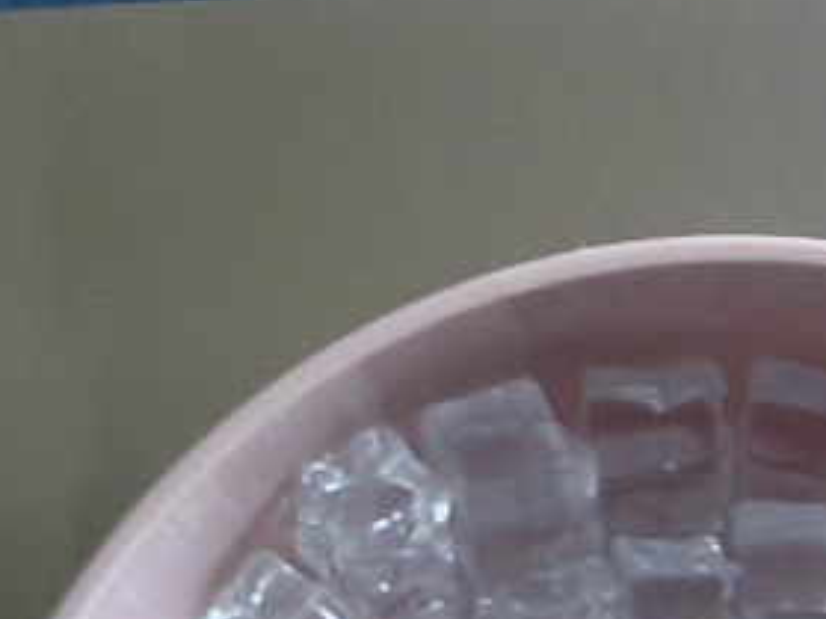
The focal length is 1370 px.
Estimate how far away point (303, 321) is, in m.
0.273
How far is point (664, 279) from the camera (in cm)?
18.0
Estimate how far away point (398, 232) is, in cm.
27.4
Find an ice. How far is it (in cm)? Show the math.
Pixel: (815, 425)
Edges: (802, 500), (825, 372)
Size in the image = sqrt((825 - 802)^2 + (500 - 372)^2) = 130 px
Actual size: about 2.1 cm
Depth = focal length * actual size / size in the image = 1370 * 2.1 / 130 = 22.1 cm
